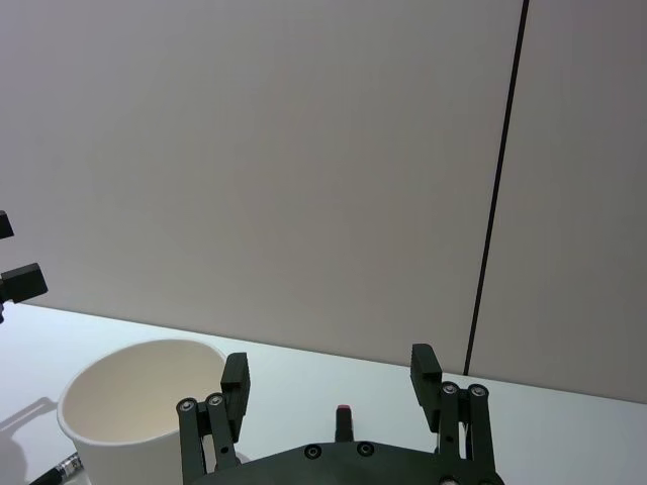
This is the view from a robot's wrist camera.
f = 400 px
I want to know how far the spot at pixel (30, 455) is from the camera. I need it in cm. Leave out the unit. 32.8
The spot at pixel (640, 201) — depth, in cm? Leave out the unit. 30.1
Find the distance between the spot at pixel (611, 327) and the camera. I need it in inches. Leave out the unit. 13.5
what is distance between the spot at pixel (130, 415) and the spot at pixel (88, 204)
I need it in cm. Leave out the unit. 29.1
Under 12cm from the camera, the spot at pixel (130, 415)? No
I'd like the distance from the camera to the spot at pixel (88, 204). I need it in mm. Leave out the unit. 450
